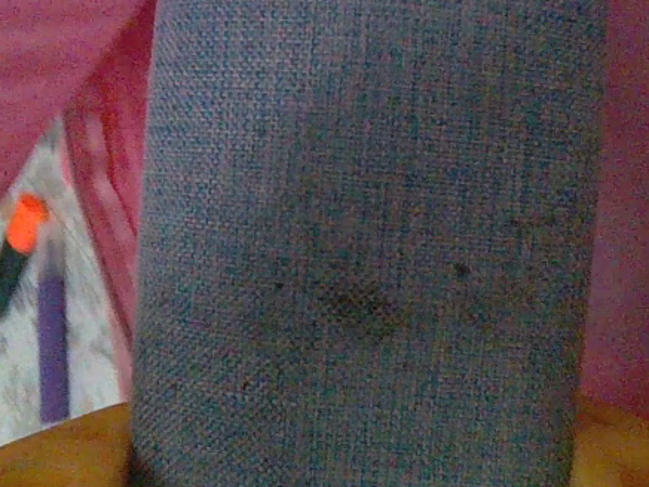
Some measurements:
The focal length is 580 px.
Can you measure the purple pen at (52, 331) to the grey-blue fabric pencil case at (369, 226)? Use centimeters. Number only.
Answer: 36.3
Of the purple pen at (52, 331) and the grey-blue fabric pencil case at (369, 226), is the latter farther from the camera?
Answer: No.
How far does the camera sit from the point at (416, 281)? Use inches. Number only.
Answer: 2.5
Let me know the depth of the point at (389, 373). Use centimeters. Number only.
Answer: 6.5
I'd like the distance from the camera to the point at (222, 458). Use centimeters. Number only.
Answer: 6.7
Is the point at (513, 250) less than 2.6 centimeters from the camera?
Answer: No.
